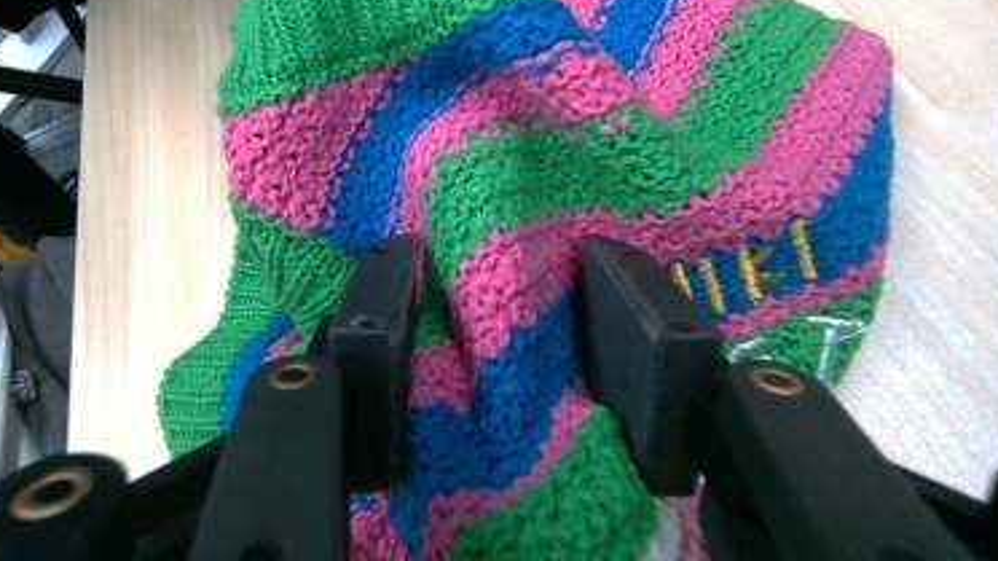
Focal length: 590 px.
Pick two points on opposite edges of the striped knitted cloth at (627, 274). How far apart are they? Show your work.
Physical size ~ 11.9 cm
Endpoints: (231, 196), (868, 322)
Size in pixels = sqrt((868 - 231)**2 + (322 - 196)**2) = 649 px
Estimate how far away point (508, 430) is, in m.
0.077
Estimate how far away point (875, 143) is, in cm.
10.7
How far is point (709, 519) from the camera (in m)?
0.067
